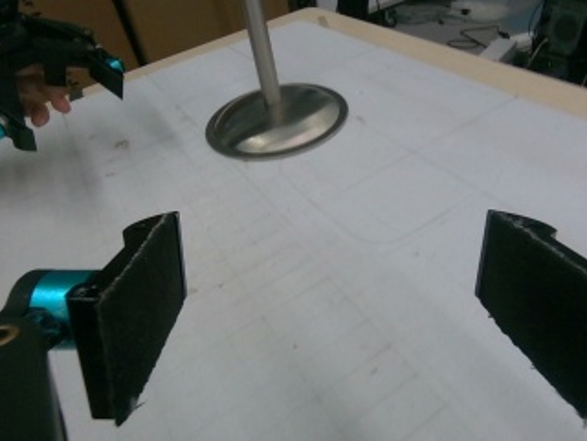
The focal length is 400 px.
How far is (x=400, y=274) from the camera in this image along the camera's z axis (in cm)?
24.8

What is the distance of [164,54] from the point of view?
1805mm

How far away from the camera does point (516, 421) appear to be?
0.593ft

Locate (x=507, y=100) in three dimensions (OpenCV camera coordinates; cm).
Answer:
(19.9, -11.2, 37.2)

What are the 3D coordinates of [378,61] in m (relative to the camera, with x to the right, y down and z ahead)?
(0.102, -0.189, 0.476)

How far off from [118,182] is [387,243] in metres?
0.26

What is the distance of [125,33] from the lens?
5.840ft

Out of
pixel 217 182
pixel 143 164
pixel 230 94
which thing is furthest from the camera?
pixel 230 94

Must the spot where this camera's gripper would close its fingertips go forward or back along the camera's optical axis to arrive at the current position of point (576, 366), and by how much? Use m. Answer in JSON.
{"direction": "back", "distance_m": 0.040}

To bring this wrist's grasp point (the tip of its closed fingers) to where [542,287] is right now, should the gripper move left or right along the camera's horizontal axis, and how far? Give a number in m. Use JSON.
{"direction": "right", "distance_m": 0.042}

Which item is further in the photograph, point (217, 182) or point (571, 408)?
point (217, 182)

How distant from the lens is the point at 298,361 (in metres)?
0.22

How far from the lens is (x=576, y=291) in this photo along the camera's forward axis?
7.1 centimetres

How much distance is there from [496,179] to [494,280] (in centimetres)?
23.1

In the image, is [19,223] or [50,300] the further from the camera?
[19,223]

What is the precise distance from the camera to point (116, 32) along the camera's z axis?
175.0cm

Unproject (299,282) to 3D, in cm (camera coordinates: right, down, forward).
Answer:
(0.4, 3.9, 25.5)

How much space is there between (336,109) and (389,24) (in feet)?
7.42

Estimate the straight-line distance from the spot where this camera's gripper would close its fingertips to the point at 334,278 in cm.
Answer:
14.5

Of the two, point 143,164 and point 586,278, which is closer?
point 586,278

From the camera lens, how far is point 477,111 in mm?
366

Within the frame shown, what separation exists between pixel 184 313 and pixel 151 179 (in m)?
0.17

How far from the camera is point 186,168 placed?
1.227ft

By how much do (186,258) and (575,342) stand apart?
249 millimetres

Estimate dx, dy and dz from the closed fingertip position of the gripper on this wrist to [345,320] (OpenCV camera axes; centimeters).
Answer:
(2.2, 5.1, 11.8)

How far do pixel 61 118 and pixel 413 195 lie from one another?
1.478ft

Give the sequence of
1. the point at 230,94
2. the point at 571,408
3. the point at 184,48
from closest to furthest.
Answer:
the point at 571,408 < the point at 230,94 < the point at 184,48
